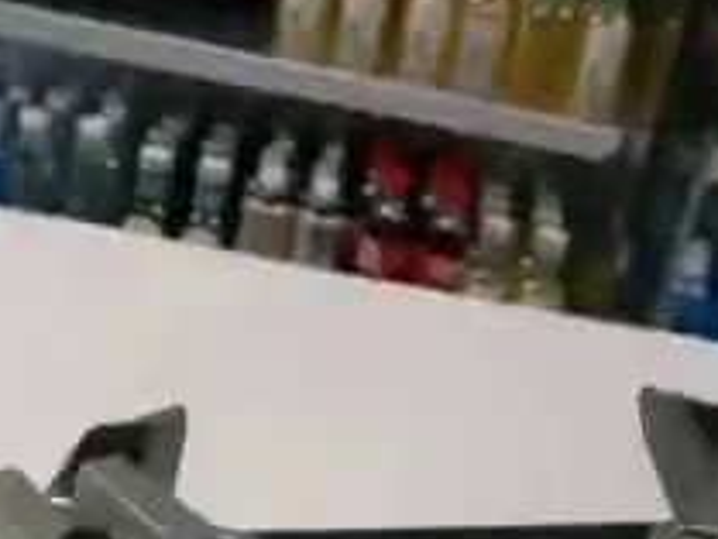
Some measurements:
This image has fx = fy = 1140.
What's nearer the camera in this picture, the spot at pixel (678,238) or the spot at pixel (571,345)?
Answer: spot at pixel (571,345)
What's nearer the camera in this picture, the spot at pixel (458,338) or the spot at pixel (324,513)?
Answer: spot at pixel (324,513)
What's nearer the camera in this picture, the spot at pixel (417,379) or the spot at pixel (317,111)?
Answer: spot at pixel (417,379)
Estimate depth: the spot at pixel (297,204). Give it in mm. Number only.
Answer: 1446
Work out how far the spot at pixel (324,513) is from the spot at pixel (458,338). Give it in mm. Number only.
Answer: 186
